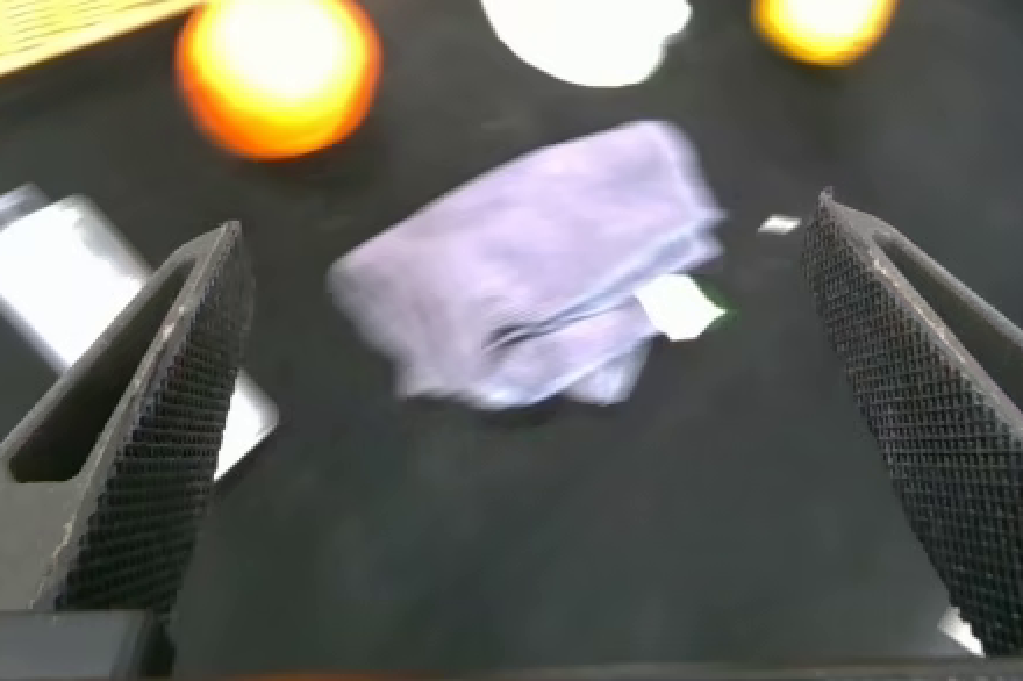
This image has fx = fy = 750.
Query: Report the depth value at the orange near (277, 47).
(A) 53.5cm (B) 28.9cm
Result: B
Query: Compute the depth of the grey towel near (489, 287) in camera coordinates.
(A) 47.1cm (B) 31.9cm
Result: B
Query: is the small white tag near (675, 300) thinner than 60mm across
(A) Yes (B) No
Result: A
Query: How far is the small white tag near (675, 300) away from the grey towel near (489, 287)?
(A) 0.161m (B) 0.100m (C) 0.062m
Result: B
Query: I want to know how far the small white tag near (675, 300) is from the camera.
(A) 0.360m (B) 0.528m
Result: A
